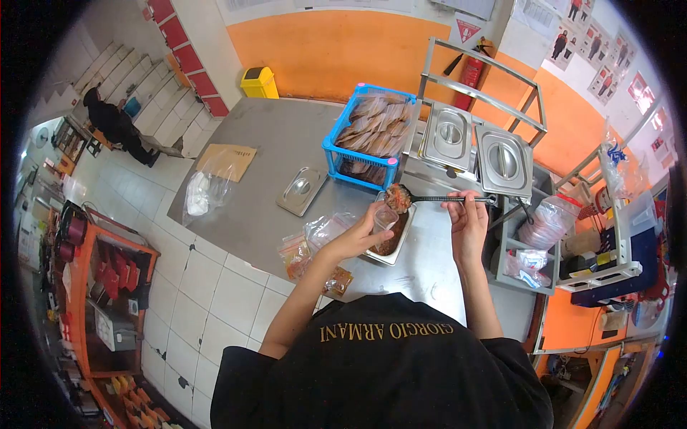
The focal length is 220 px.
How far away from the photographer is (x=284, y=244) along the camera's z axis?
62.9cm

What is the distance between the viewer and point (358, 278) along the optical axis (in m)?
0.61

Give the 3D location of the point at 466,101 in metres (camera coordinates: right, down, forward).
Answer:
(0.916, -0.891, 1.353)

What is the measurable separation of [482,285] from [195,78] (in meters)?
2.54

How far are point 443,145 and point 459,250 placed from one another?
10.20 inches

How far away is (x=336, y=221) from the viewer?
670 mm

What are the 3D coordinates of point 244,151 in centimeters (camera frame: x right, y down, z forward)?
(-40.6, -25.4, 76.6)

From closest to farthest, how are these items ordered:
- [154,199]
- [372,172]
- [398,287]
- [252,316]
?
[398,287] → [372,172] → [252,316] → [154,199]

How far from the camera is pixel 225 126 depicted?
0.86 metres

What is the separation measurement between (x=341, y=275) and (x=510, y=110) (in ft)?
2.22

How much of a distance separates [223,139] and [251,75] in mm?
1414

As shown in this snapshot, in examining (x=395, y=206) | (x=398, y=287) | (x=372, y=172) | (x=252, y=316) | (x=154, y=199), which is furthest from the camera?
(x=154, y=199)

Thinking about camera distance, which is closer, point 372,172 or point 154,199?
point 372,172

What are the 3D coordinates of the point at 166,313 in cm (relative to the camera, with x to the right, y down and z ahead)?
(-158.2, 85.3, 126.4)

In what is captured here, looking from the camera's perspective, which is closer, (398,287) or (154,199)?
(398,287)

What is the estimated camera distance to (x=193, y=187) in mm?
634

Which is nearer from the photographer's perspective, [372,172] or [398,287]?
[398,287]

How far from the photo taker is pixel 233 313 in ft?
4.43

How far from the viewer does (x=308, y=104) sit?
0.86 meters

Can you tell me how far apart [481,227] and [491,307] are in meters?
0.15

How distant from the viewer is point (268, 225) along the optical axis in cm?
67.8

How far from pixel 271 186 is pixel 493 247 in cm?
77.4

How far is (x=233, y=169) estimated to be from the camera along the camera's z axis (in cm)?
72.9
